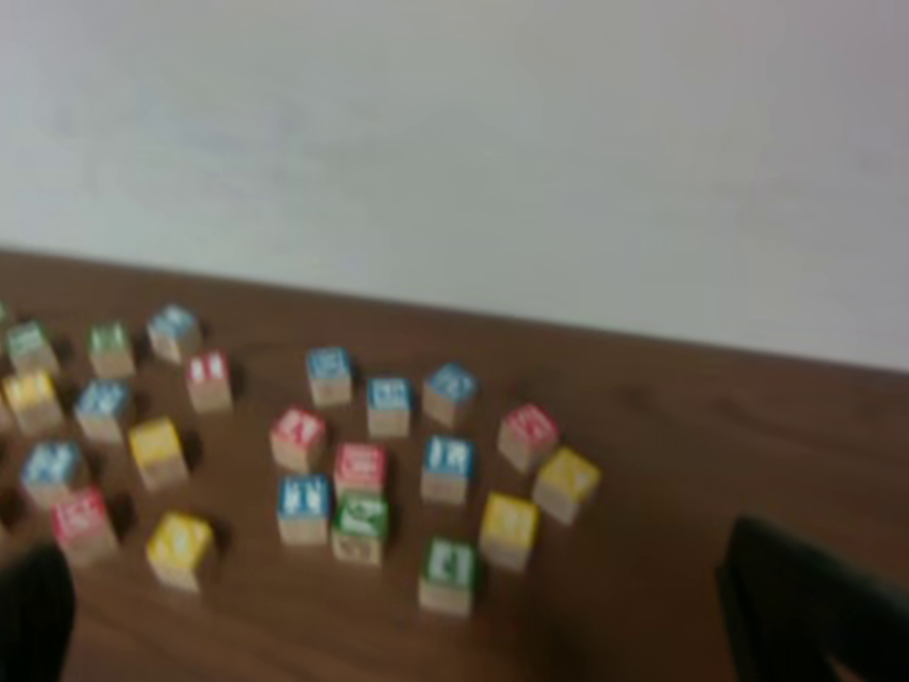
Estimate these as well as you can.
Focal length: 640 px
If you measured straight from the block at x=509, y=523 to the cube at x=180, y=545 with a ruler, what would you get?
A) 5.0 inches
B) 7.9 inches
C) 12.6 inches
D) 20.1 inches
B
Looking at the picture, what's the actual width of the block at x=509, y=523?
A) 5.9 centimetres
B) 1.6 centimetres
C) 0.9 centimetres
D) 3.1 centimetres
D
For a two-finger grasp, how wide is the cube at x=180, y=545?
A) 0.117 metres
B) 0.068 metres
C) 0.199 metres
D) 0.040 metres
D
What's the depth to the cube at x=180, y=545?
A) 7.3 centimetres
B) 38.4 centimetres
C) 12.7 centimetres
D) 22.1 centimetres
B
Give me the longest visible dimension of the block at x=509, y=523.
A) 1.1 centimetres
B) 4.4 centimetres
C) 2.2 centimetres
B
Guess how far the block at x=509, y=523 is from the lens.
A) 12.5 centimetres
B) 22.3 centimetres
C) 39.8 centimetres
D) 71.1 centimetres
C
